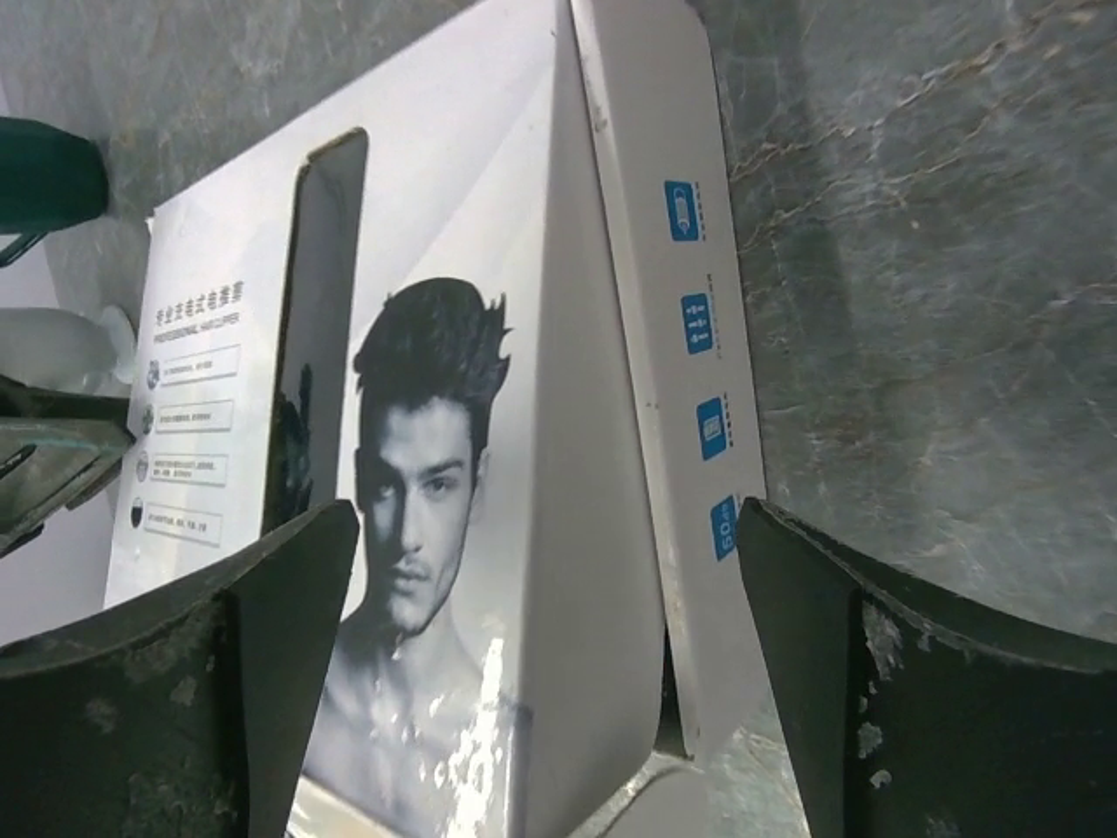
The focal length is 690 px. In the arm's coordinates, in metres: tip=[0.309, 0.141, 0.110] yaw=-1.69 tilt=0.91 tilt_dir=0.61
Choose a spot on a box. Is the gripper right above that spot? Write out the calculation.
Box: pixel (447, 309)
Spot straight below the gripper: (546, 516)
Offset right in the picture ≈ -0.035 m
Offset up in the picture ≈ 0.043 m
Picture right, in the arm's axes = (cos(yaw), sin(yaw)) = (cos(-1.69), sin(-1.69)) = (-0.119, -0.993)
Picture up, in the arm's axes = (-sin(yaw), cos(yaw)) = (0.993, -0.119)
Move = offset right × picture right + offset up × picture up = -0.035 × (-0.119, -0.993) + 0.043 × (0.993, -0.119) = (0.047, 0.030) m
New position = tip + move = (0.309, 0.141) + (0.047, 0.030) = (0.356, 0.171) m
Distance to move = √(0.047² + 0.030²) = 0.056 m
Lined up (within 0.02 m)? 0.056 ≥ 0.02, so no
